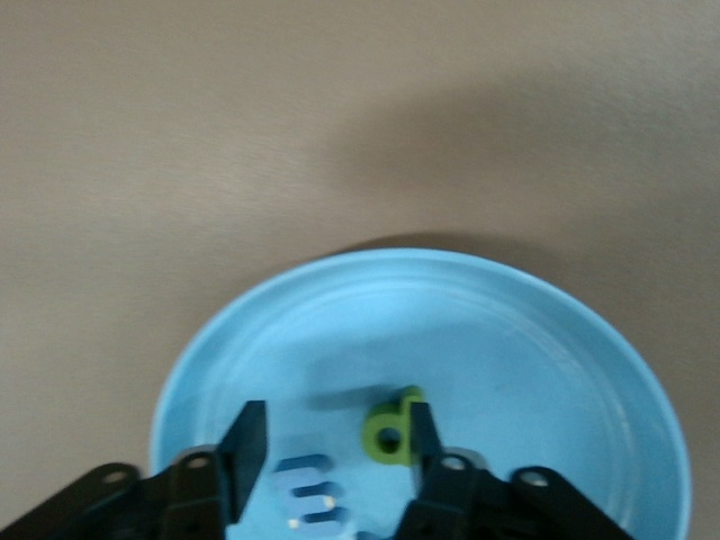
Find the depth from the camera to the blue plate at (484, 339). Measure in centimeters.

16.7 centimeters

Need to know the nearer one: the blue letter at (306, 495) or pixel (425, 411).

pixel (425, 411)

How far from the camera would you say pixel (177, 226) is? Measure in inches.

6.9 inches

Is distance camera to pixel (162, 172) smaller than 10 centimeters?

nope

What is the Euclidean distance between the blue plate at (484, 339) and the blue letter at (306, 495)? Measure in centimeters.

10.1 centimeters

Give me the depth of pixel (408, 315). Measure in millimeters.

167 millimeters

